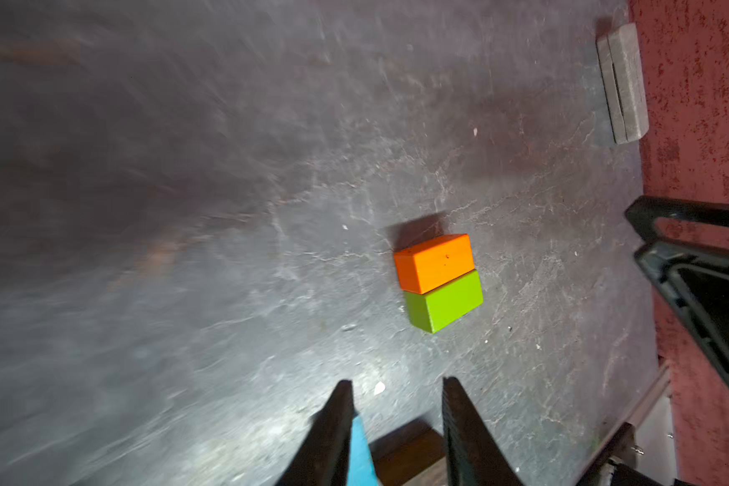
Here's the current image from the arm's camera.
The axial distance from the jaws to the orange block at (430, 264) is 11.8 cm.
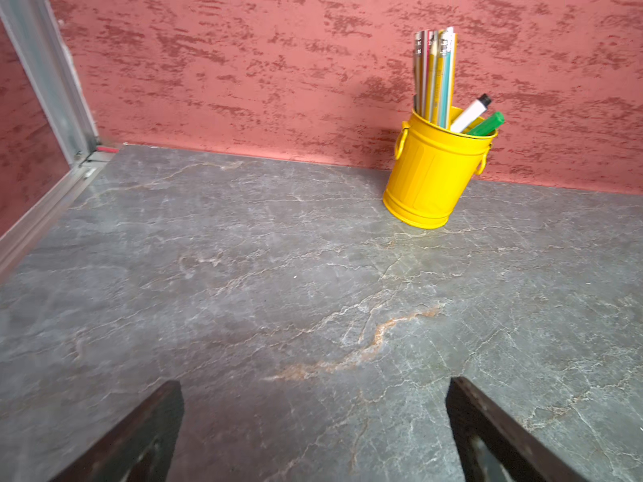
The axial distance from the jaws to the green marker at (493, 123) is 25.4 cm.
